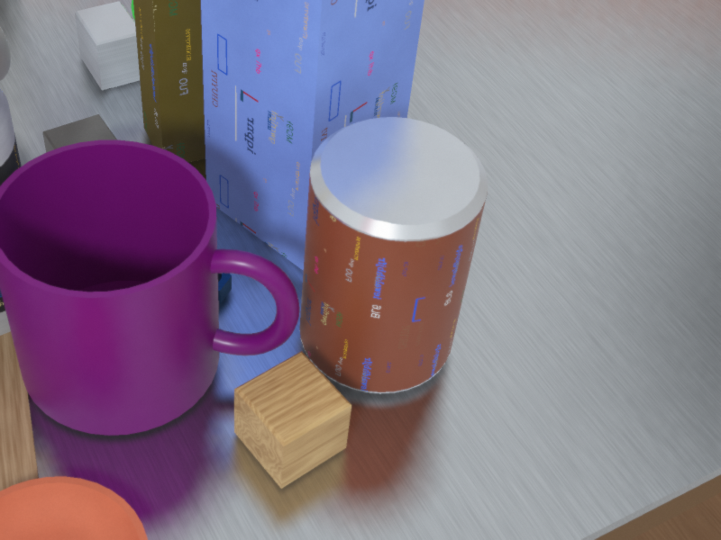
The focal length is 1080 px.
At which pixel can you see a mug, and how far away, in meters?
[113,245], 0.508 meters

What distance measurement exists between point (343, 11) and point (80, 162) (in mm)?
131

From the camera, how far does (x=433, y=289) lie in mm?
450

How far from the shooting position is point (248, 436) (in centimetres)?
46.7

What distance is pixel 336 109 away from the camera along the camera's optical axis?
48.6 centimetres

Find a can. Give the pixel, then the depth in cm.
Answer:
(387, 251), 42.8 cm

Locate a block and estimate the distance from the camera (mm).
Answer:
(108, 44), 613 mm

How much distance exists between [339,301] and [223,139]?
12.3cm

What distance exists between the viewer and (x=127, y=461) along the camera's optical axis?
1.531 ft

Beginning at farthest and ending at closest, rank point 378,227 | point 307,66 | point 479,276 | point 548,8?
point 548,8, point 479,276, point 307,66, point 378,227

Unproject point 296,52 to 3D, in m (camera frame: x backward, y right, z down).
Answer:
(-0.460, -0.027, -0.093)

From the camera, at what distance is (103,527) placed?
0.437 metres

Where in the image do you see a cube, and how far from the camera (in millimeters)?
(291, 418), 446 millimeters

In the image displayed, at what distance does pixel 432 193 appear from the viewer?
43.5 cm

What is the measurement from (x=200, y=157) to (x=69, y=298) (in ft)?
0.680

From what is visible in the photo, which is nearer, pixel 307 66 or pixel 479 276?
pixel 307 66

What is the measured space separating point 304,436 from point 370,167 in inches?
4.48

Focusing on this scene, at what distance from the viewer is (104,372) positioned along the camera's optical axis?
438mm

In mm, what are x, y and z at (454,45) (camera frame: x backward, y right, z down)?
(-694, 61, -145)

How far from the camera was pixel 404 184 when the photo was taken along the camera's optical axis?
43.8 cm

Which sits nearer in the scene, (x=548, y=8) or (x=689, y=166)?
(x=689, y=166)
